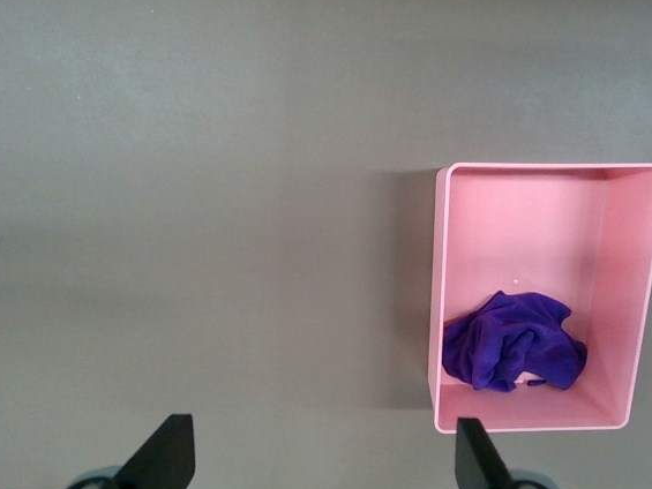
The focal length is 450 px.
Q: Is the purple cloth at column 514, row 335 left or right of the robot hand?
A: right
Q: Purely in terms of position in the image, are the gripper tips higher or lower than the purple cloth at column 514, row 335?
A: lower
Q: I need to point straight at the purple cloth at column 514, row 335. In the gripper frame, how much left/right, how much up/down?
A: 20.9 centimeters to the right, 7.4 centimeters down
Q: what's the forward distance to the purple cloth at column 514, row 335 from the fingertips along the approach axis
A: 38.8 centimeters
